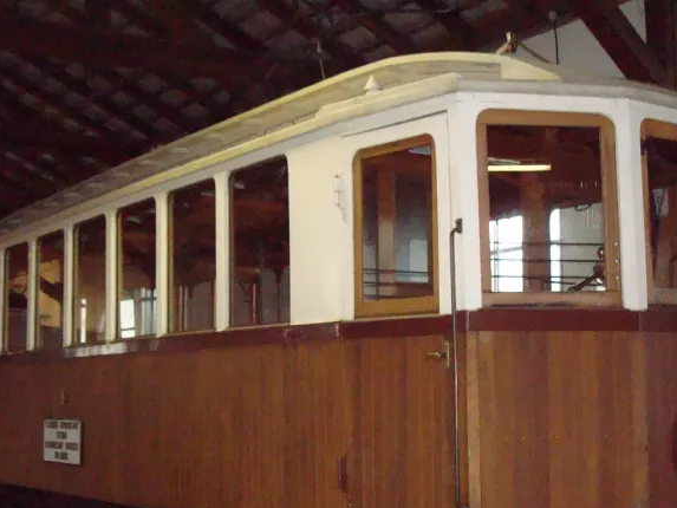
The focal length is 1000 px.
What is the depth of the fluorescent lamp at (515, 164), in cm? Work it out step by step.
Edge pixels: (487, 164), (551, 168)
True span: about 27.4 cm
Span in the image = sqrt((551 - 487)^2 + (168 - 164)^2) = 64 px
Distance from the camera = focal length * true span / span in the image = 1000 * 27.4 / 64 = 428.1 cm
